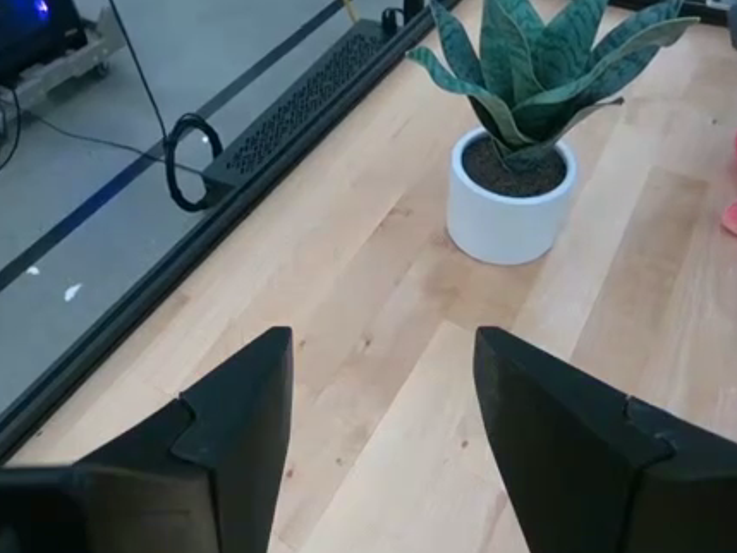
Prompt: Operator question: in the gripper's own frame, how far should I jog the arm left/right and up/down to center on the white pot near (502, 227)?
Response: 11.4 centimeters right / 6.6 centimeters down

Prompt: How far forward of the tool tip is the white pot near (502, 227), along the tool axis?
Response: 31.2 centimeters

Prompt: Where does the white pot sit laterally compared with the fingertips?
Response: 11.4 centimeters right

